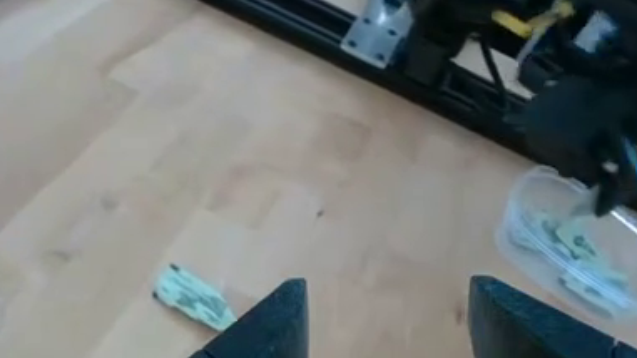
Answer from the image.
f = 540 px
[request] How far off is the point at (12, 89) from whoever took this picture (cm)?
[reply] 41.5 centimetres.
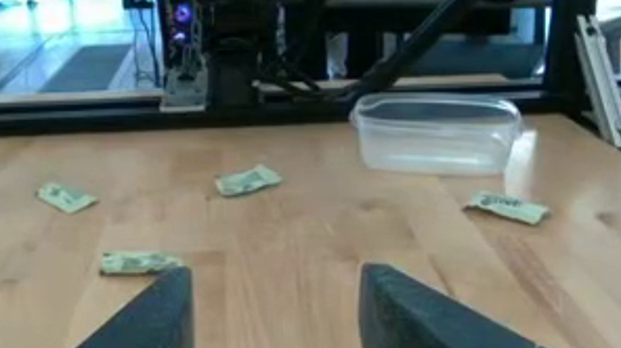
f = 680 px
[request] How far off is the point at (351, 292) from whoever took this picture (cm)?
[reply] 43.8 centimetres.
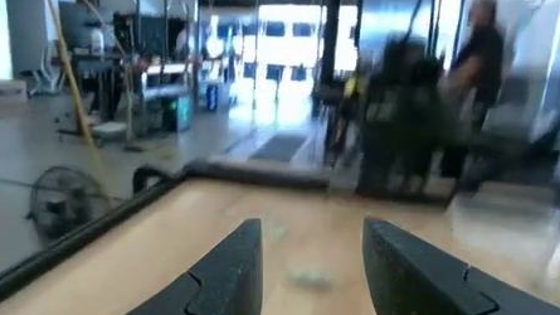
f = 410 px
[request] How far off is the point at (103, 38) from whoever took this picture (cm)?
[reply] 415.1 centimetres.
